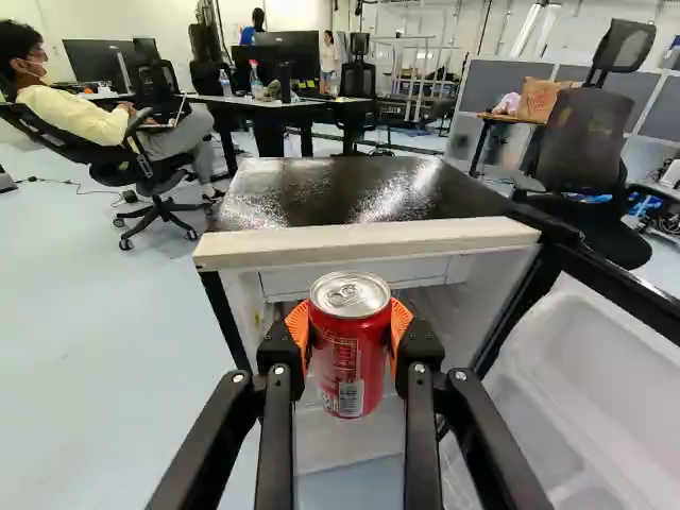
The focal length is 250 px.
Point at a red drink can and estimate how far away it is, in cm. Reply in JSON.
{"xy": [351, 310], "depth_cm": 17.7}
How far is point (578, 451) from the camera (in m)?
0.288
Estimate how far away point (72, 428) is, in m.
0.801
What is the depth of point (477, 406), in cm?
10.7
